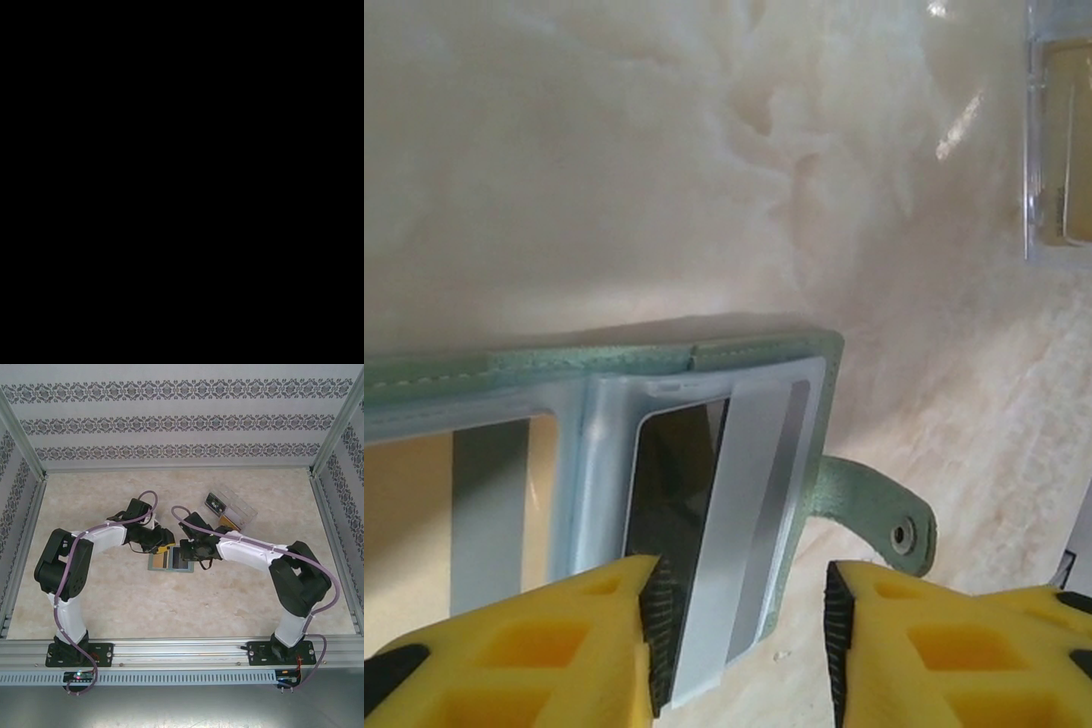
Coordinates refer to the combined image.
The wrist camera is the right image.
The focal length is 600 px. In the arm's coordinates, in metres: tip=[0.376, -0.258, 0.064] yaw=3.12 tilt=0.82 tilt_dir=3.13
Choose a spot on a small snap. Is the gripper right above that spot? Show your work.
Small snap: pixel (904, 532)
Going straight down, the gripper lands at: (608, 486)
Offset right in the image ≈ 0.072 m
Offset up in the image ≈ -0.039 m
Image right, in the arm's axes = (cos(yaw), sin(yaw)) = (cos(3.12), sin(3.12)) = (-1.000, 0.022)
Image up, in the arm's axes = (-sin(yaw), cos(yaw)) = (-0.022, -1.000)
Move = offset right * image right + offset up * image up = 0.072 * (-1.000, 0.022) + (-0.039) * (-0.022, -1.000) = (-0.071, 0.041) m
New position = tip + move = (0.376, -0.258) + (-0.071, 0.041) = (0.305, -0.217) m
Length of the move = sqrt((-0.071)^2 + 0.041^2) = 0.082 m
Lined up (within 0.02 m)? 0.082 >= 0.02, so no
